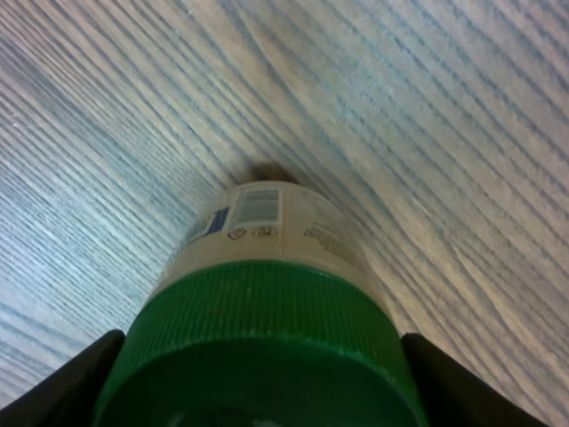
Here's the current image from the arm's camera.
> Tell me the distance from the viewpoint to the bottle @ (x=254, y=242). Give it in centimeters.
Its depth is about 8.8 cm.
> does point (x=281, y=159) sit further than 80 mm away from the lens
yes
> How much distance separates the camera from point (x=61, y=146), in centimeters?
Point (x=61, y=146) sits about 15.9 cm away.
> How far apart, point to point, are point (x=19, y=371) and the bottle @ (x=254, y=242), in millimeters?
Around 189 mm.
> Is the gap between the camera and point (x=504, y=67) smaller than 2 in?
no
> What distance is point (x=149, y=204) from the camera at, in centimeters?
Roughly 16.9 cm from the viewpoint.
